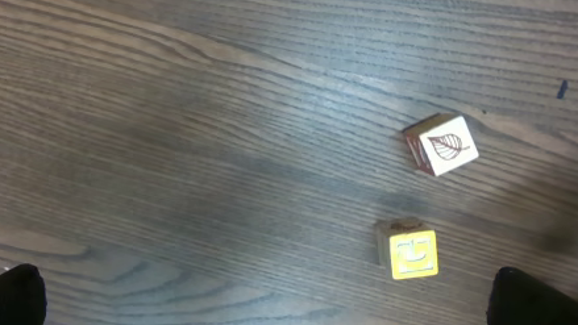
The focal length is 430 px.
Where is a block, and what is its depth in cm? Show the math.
Pixel: (439, 138)
Endpoints: (413, 155), (469, 131)
Size in pixels = √((469 − 413)² + (155 − 131)²) = 61 px
Physical size ≈ 3.7 cm
Distance = focal length × physical size ÷ size in pixels = 430 × 3.7 ÷ 61 = 26.1 cm
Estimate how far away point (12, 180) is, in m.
0.295
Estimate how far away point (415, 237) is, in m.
0.269
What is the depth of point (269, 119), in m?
0.295
